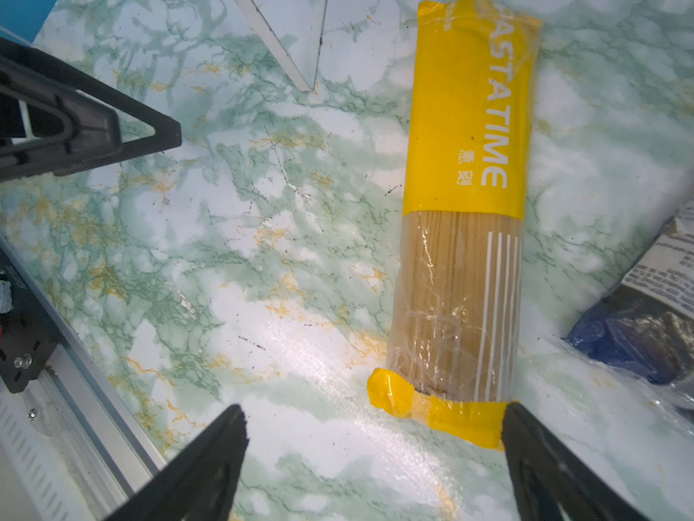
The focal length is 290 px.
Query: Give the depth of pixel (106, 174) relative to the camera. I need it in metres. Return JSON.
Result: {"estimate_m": 0.342}
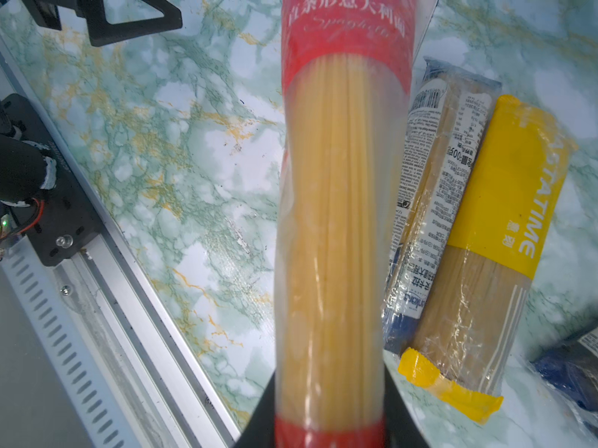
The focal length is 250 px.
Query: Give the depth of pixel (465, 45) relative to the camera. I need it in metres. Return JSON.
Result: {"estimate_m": 0.256}
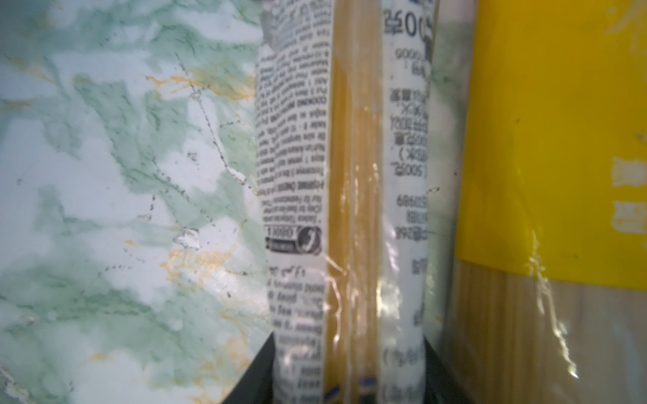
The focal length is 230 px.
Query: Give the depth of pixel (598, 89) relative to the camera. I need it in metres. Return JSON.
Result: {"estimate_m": 0.075}
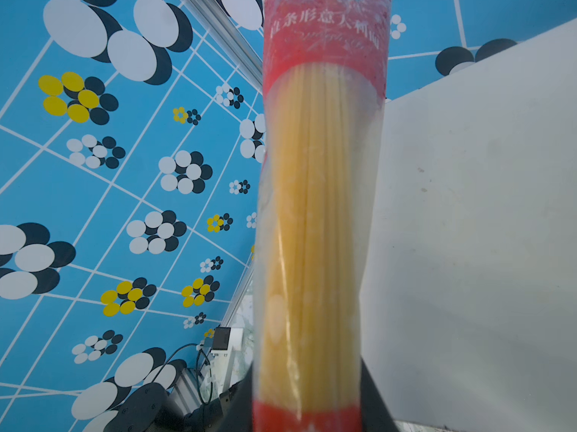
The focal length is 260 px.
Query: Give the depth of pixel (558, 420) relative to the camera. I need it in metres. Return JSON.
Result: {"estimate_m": 0.090}
